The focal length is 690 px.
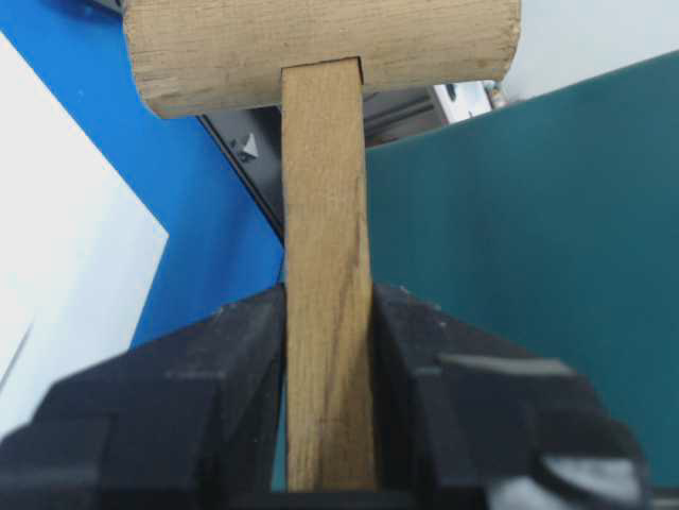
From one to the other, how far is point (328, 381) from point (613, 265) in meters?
0.401

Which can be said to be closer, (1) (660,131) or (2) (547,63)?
(1) (660,131)

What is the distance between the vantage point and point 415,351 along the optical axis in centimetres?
9.5

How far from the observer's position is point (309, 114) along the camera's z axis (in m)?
0.154

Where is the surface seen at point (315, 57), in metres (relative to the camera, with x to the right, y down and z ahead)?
(-0.004, -0.047, 0.156)

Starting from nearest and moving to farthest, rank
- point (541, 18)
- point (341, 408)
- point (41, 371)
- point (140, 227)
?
point (341, 408) < point (41, 371) < point (140, 227) < point (541, 18)

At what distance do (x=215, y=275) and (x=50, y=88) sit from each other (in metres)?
0.188

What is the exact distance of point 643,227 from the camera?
48.7cm

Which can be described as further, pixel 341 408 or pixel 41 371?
pixel 41 371

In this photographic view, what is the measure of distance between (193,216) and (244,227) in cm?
7.6

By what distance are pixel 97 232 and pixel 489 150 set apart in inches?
14.06

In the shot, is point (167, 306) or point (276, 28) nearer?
point (276, 28)

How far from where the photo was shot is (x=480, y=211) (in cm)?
58.3

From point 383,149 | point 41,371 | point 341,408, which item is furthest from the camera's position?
point 383,149

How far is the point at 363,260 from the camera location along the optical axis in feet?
0.467

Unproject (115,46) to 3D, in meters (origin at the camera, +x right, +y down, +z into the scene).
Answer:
(-0.161, -0.160, 0.505)

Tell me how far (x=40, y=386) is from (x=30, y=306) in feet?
0.144

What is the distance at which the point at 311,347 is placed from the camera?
13.8cm

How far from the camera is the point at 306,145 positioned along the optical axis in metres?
0.152

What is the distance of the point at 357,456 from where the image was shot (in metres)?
0.130

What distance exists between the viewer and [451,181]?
62.5 centimetres

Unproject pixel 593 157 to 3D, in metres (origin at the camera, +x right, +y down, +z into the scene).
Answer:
(0.209, -0.087, 0.558)

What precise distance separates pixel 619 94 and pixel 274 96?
51.6 centimetres
